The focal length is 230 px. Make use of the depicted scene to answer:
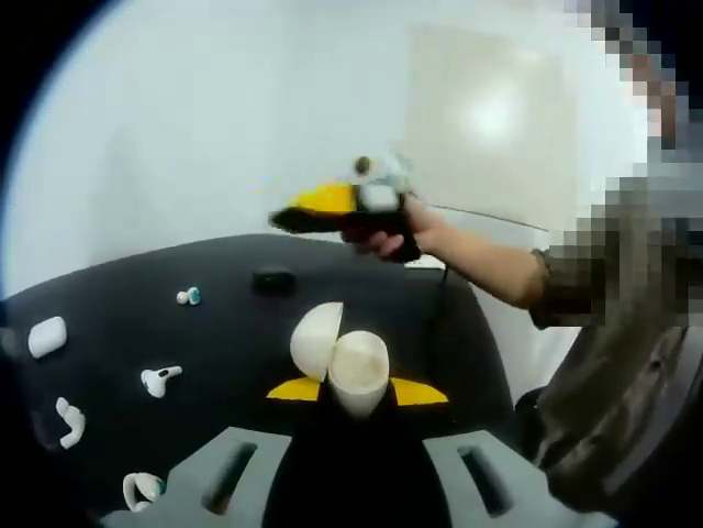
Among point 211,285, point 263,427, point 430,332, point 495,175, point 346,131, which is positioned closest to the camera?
point 263,427

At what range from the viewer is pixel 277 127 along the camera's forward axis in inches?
27.06

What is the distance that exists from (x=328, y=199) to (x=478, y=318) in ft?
0.70

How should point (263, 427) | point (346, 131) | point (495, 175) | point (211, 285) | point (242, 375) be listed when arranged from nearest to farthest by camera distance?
1. point (263, 427)
2. point (242, 375)
3. point (211, 285)
4. point (495, 175)
5. point (346, 131)

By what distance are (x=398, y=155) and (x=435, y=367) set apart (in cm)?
23.9

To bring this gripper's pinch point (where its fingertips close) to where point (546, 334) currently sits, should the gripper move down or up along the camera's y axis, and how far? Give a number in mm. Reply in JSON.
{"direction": "down", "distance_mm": 162}

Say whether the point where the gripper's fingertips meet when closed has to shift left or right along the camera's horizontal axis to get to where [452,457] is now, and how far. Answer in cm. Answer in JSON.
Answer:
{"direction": "right", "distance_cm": 3.0}

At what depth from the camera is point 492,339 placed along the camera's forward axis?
0.20 m

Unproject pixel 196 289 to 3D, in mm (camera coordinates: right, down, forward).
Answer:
(-180, 21, 211)

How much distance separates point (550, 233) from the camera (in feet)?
1.72

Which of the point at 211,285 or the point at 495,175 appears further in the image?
the point at 495,175

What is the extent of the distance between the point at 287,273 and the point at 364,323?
0.13 meters

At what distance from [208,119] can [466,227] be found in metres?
0.82

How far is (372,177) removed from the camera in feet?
0.85

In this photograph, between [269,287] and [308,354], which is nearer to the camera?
[308,354]

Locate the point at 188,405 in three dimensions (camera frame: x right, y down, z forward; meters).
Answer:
(-0.095, 0.075, 0.087)

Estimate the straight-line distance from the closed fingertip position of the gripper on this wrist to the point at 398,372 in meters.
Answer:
0.04

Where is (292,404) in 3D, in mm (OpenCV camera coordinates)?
(-27, 55, 82)

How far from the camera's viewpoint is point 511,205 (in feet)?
1.81

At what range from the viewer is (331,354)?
0.10 m

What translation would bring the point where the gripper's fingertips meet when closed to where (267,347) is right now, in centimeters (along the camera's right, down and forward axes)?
(-6.7, 0.8, 3.8)

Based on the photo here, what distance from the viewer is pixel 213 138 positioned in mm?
503

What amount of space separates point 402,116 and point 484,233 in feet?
1.39

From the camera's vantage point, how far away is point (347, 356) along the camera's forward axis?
0.10 meters

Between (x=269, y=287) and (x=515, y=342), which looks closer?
(x=269, y=287)

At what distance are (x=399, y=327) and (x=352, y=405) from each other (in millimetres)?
139

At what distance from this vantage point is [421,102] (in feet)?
1.78
